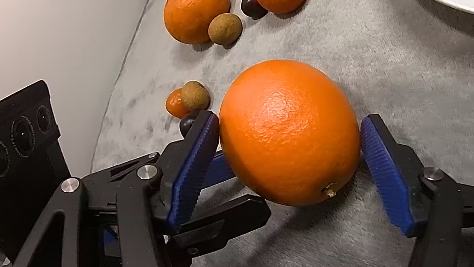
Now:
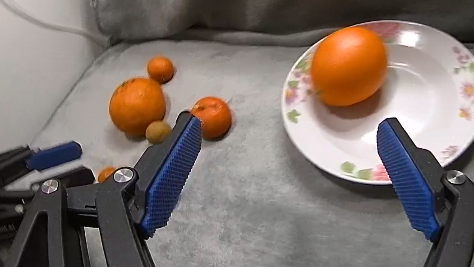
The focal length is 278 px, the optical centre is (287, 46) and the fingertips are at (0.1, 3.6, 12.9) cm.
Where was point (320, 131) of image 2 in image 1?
out of view
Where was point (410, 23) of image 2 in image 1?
out of view
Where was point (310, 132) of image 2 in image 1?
out of view
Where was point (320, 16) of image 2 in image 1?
out of view
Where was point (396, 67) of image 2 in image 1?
out of view
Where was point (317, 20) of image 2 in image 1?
out of view
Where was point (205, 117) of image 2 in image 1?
out of view
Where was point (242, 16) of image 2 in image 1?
out of view
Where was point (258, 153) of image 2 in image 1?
[351, 14]
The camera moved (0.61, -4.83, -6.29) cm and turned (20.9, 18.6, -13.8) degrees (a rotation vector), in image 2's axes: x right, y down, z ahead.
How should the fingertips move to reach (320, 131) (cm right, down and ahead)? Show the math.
Same point in image 1: out of view, so can't triangulate
Depth: about 21.9 cm
Right of the camera: about 2.7 cm
Down from the camera: about 6.9 cm
From the fingertips = (right, down, depth) - fingertips = (2.7, 6.9, 21.9) - (0.1, 3.6, 12.9) = (2.6, 3.3, 9.0) cm
Between the fingers? no
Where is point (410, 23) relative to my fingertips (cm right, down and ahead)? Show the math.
Same point in image 1: out of view, so can't triangulate
Depth: about 27.0 cm
Right of the camera: about 12.8 cm
Down from the camera: about -2.4 cm
From the fingertips = (right, down, depth) - fingertips = (12.8, -2.4, 27.0) - (0.1, 3.6, 12.9) = (12.7, -6.0, 14.1) cm
Between the fingers? no
